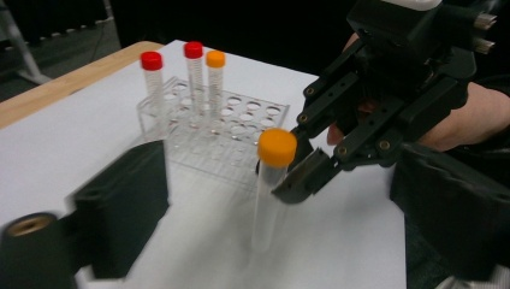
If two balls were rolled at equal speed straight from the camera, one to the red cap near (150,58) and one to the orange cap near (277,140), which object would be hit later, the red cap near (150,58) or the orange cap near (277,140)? The red cap
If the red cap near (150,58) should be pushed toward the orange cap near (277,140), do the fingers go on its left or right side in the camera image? Left
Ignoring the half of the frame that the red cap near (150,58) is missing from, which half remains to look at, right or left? Left
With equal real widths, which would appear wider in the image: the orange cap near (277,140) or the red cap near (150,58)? The orange cap
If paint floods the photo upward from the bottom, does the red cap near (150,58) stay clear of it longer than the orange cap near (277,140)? Yes
